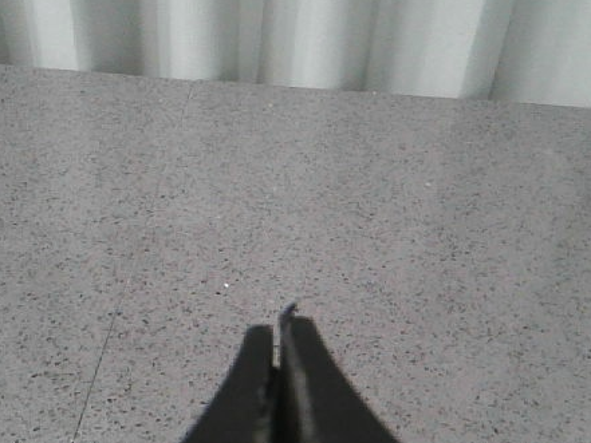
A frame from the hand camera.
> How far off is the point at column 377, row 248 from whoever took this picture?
47.3 centimeters
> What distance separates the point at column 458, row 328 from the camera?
41.7 centimeters
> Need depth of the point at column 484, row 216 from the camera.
51.7 centimeters
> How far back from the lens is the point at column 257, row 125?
60.1 centimeters
